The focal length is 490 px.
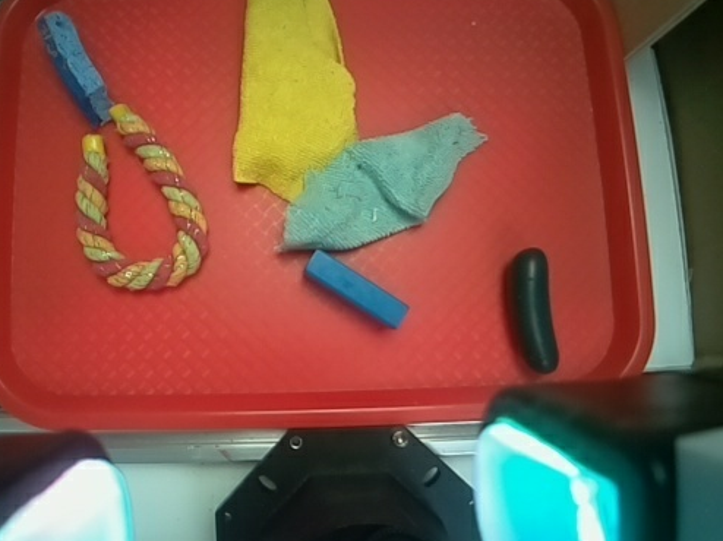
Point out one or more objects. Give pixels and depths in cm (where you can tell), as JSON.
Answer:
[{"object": "red tray", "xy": [302, 402], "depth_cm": 27.9}, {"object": "crumpled light blue cloth", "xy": [382, 187], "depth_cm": 29.3}, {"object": "multicolored rope", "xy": [182, 211]}, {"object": "yellow towel", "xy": [287, 76], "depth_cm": 29.2}, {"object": "blue block", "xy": [357, 288], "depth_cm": 27.3}, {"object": "blue sponge", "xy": [75, 63], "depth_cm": 26.6}]

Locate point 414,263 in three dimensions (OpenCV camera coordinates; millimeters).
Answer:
(33, -4, 304)

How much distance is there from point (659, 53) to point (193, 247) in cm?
34.3

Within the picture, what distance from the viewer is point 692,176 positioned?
1.073 ft

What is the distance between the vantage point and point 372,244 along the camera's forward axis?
11.89 inches

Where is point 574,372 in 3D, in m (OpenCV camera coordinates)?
(0.134, 0.063, 0.310)

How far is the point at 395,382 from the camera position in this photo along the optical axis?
0.969ft

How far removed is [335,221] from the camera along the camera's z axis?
0.277 metres

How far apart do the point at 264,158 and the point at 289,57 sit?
66 millimetres

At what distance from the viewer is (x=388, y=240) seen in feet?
0.997

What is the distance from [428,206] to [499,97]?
99 millimetres

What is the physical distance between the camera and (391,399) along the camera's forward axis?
0.935 ft

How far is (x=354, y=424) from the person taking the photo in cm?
27.6

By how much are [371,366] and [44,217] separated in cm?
22.3

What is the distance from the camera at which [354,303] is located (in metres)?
0.276
